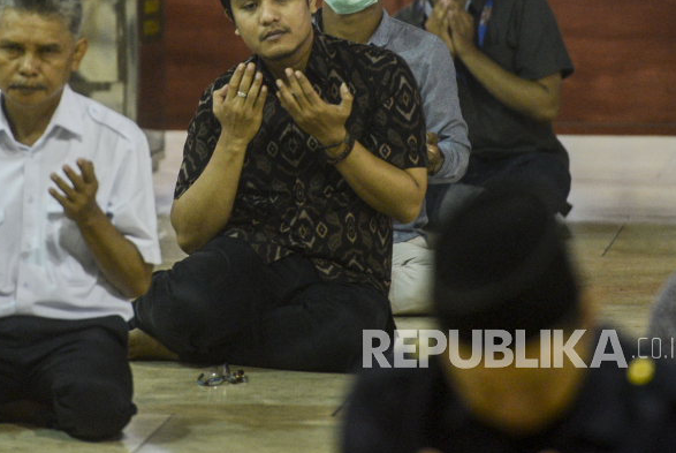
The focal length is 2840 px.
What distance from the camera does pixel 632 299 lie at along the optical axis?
27.9ft

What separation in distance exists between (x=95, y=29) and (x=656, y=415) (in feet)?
32.1

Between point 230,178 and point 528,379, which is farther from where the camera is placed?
point 230,178

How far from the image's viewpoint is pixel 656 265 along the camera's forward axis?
31.1 ft

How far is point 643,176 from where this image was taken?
1355 cm

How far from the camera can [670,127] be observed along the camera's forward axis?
12846mm

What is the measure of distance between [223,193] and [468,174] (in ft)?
9.94

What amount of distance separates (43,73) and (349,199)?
54.7 inches

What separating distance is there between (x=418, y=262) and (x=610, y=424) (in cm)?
551

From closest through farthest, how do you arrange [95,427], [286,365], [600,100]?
[95,427] → [286,365] → [600,100]

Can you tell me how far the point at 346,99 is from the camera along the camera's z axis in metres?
6.60

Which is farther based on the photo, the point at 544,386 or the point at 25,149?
the point at 25,149

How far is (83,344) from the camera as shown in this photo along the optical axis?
6.02 metres

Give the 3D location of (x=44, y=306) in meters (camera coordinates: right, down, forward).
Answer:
(-0.63, 0.17, 6.06)

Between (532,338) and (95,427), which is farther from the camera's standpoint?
(95,427)

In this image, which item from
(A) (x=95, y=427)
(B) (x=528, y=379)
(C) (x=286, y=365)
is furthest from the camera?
(C) (x=286, y=365)

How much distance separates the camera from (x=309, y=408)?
640cm

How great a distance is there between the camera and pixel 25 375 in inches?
240

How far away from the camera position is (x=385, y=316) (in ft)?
23.6

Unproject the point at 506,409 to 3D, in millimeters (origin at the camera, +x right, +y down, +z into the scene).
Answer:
(167, 182, 2831)

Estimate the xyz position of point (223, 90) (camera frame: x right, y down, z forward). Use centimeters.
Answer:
(-27, -33, 681)

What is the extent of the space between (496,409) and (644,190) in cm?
991

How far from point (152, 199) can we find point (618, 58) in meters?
7.18
